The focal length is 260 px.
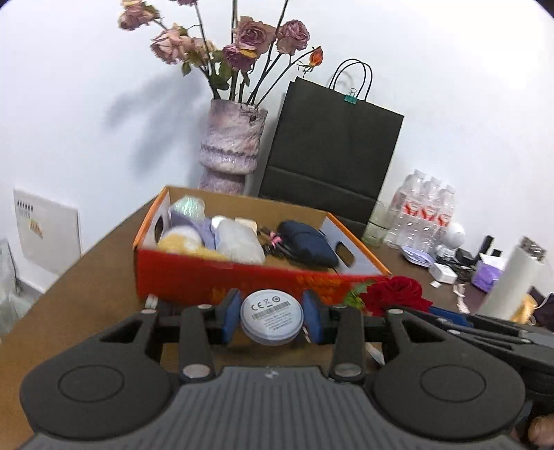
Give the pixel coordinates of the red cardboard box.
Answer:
[193,277]

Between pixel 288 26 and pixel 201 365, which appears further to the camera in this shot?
pixel 288 26

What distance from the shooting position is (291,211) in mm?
508

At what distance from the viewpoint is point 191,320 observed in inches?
3.51

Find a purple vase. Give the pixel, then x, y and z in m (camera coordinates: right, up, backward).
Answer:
(232,145), at (-0.085, 0.170, -0.490)

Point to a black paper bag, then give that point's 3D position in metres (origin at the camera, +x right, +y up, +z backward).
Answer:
[332,152], at (0.120, 0.167, -0.518)

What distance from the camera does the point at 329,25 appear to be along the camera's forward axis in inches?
18.77

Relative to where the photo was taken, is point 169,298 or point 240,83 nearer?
point 169,298

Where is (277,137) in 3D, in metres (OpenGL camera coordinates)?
(0.004, 0.192, -0.503)

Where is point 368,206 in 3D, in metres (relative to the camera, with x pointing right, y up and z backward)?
(0.208, 0.055, -0.549)

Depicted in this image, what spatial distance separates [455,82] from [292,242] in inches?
26.08

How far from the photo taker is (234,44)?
0.344m

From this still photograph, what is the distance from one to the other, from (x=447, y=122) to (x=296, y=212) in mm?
523

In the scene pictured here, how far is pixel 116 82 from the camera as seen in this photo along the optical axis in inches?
20.83

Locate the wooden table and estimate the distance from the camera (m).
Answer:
(86, 291), 0.245 m

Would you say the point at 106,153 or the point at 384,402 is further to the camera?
the point at 106,153

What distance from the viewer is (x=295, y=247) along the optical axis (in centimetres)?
42.4

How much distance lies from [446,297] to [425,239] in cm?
23.3

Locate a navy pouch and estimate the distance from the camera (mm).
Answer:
[307, 242], 424 mm

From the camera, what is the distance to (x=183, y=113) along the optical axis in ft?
1.900

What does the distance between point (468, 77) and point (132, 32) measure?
3.178 ft

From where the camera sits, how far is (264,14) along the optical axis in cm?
46.6
